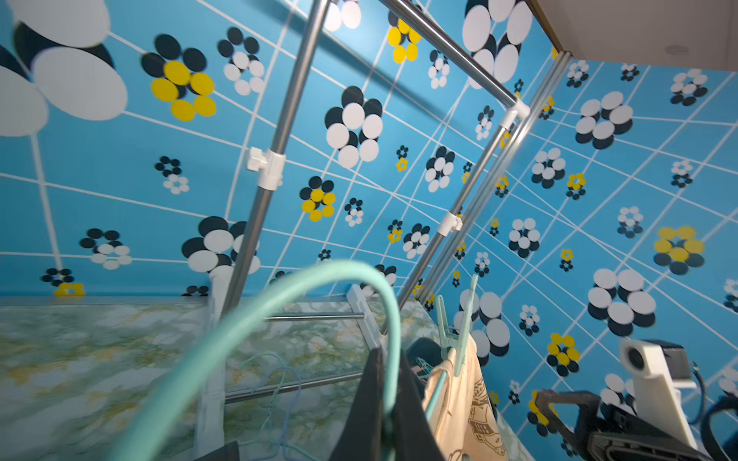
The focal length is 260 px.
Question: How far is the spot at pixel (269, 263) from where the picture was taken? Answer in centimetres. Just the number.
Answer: 68.0

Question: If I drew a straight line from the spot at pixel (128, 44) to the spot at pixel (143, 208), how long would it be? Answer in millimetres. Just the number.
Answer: 258

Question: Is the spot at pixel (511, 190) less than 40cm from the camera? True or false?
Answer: false

